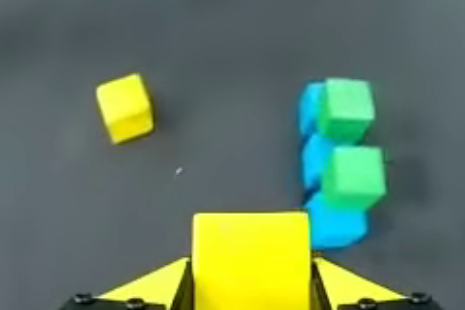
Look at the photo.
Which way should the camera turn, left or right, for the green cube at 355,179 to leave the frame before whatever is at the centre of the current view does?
left
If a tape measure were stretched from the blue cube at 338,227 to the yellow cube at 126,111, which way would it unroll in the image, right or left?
left
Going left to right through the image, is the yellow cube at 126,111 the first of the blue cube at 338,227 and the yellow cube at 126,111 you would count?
yes
